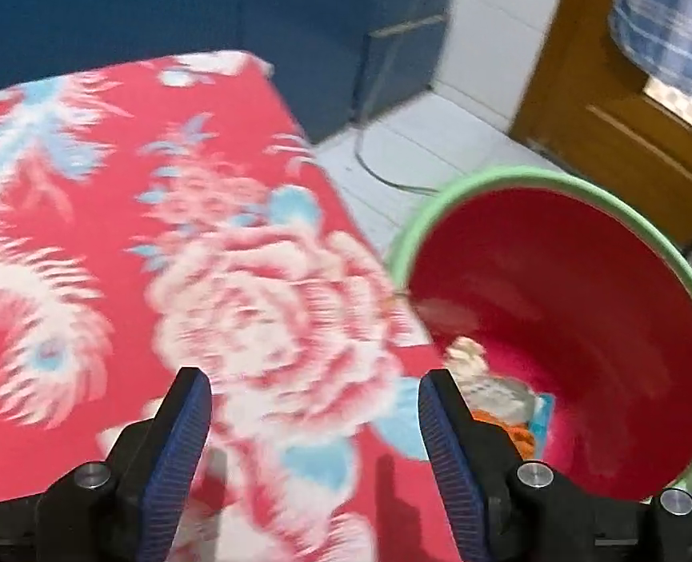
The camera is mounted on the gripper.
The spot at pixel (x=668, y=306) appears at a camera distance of 32 cm.
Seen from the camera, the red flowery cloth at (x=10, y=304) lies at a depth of 19 cm.
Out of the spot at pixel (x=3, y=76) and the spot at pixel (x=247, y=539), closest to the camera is the spot at pixel (x=247, y=539).
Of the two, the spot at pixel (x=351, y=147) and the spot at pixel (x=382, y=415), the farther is the spot at pixel (x=351, y=147).
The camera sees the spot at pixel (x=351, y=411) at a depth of 19 cm.
